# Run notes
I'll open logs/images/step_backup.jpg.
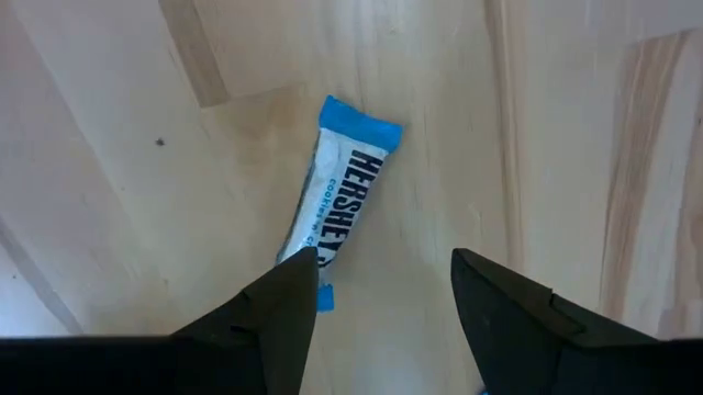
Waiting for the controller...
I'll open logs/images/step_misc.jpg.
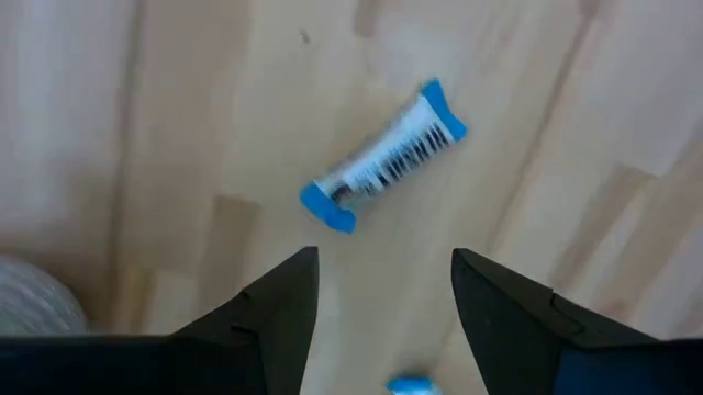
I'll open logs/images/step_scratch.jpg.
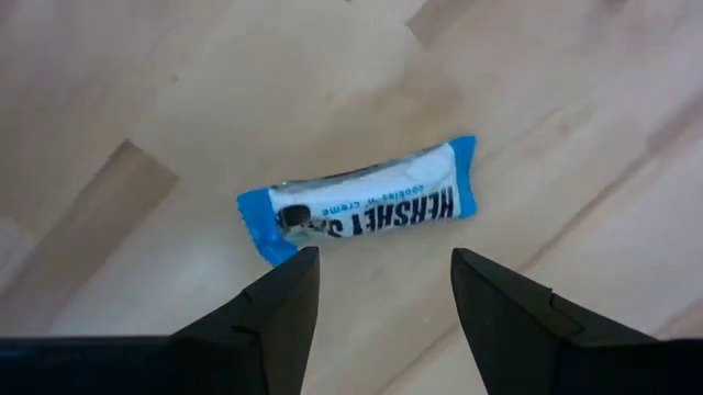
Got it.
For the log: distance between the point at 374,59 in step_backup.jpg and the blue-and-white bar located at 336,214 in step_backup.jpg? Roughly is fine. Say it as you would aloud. Six centimetres
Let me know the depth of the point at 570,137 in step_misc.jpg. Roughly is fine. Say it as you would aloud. Twenty-one centimetres
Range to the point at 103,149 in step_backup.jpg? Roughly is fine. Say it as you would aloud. Fourteen centimetres
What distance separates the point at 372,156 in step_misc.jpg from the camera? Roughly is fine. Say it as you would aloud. Eighteen centimetres
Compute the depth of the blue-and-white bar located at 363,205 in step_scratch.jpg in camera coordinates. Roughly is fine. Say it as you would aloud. Twelve centimetres
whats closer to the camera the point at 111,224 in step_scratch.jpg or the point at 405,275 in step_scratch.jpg The point at 111,224 in step_scratch.jpg
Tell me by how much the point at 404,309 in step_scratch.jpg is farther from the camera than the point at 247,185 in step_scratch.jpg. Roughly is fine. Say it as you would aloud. Three centimetres
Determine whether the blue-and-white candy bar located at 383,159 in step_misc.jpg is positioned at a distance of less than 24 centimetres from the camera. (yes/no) Yes
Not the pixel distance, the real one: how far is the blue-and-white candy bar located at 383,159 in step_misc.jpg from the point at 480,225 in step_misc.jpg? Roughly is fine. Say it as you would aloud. Eight centimetres
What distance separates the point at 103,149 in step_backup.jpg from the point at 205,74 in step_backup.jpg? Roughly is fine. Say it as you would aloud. Five centimetres
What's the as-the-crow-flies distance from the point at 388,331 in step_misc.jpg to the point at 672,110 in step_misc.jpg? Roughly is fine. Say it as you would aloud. Twenty-two centimetres
